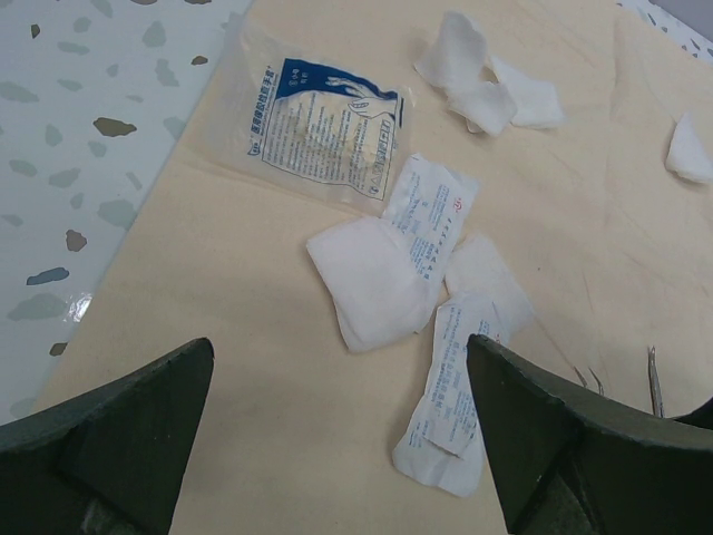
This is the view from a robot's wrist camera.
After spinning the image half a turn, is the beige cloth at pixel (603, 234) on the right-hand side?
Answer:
No.
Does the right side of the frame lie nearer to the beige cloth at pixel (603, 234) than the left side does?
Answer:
Yes.
